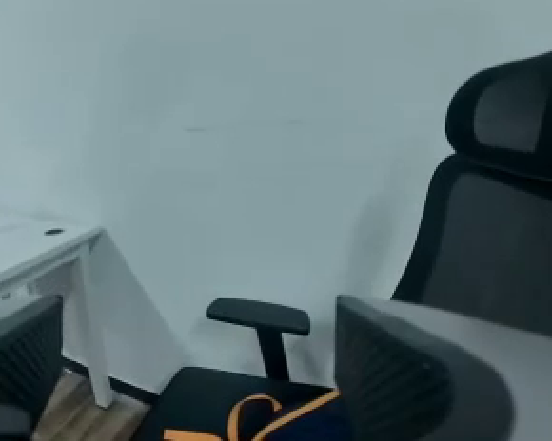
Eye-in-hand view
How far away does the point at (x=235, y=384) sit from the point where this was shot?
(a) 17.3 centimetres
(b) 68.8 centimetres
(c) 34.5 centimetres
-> b
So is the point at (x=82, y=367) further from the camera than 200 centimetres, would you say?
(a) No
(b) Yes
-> a
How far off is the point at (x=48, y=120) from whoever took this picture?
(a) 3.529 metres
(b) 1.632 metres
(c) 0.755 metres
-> c
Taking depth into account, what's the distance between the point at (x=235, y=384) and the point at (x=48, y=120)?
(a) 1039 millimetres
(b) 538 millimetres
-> a
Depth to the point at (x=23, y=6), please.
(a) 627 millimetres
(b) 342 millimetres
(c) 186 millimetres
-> a
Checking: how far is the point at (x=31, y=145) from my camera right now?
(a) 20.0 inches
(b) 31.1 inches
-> b
